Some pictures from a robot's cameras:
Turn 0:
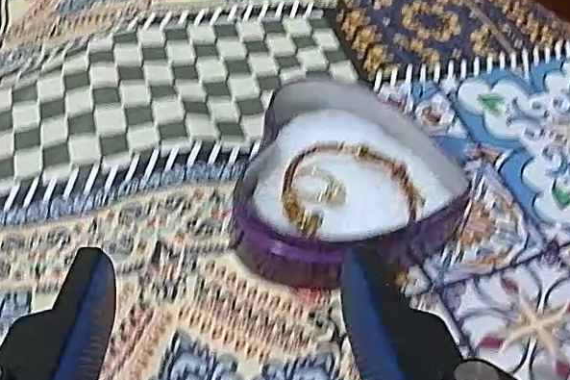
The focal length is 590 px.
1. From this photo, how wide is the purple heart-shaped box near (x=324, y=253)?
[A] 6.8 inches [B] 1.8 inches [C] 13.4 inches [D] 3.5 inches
[D] 3.5 inches
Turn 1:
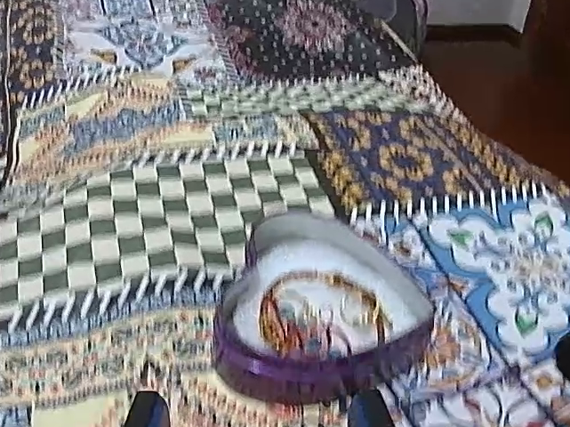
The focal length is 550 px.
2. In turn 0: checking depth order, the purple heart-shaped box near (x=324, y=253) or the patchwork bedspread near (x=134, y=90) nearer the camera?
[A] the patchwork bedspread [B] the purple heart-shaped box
[B] the purple heart-shaped box
